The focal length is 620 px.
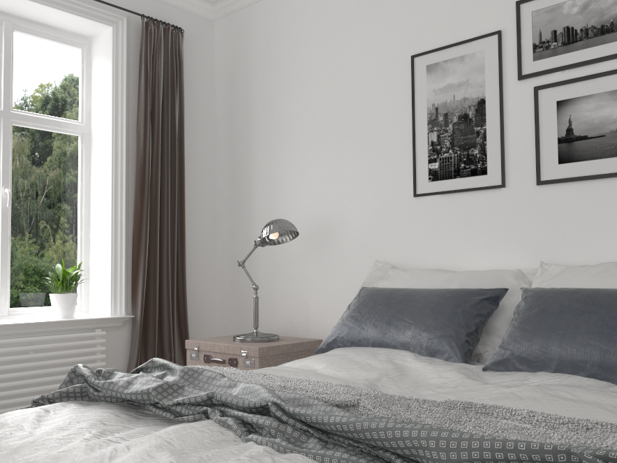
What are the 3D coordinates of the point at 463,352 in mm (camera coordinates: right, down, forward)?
(629, 491, 2492)

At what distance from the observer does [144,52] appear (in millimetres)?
4259

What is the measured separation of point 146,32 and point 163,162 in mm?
886

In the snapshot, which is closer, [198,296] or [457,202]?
[457,202]

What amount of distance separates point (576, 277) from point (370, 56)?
1.87 meters

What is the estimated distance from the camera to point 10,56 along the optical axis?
4.00 meters

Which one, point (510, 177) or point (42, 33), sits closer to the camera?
point (510, 177)

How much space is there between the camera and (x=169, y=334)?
419cm

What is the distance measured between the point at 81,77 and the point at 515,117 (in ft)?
9.67

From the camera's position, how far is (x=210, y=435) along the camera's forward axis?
156cm

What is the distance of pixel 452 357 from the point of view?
2502mm

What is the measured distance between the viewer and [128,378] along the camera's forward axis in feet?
6.54

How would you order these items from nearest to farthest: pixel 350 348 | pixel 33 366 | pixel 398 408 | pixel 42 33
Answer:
pixel 398 408, pixel 350 348, pixel 33 366, pixel 42 33

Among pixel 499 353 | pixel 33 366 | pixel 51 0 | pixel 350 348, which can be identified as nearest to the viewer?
pixel 499 353

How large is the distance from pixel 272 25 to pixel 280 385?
307 centimetres

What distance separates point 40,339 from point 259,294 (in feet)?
4.67

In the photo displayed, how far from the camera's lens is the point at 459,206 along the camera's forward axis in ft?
10.8

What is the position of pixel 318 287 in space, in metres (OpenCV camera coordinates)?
(0.07, 0.36, 3.96)

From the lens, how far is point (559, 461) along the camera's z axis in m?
1.03

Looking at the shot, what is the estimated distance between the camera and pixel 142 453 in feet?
4.70

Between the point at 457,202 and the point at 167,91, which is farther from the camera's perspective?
the point at 167,91

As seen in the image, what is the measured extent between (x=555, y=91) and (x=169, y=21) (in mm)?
2817

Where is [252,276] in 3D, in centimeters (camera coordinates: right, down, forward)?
(-40, 32, 439)
